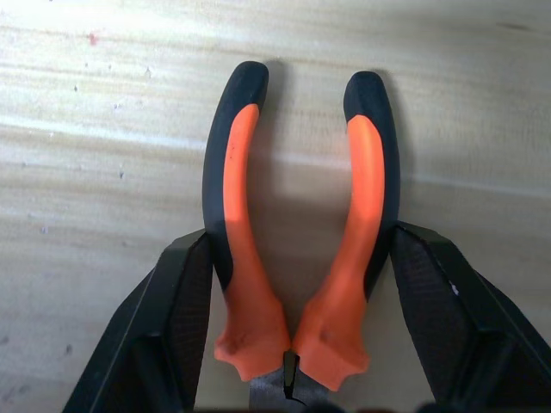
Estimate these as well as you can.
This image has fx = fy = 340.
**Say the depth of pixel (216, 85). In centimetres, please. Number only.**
11.5

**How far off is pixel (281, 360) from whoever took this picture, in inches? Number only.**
3.6

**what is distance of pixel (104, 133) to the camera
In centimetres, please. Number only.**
11.2

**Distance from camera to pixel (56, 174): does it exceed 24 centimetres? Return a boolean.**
false

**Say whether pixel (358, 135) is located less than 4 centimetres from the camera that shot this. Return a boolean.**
false

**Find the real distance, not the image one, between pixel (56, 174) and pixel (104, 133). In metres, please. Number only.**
0.020

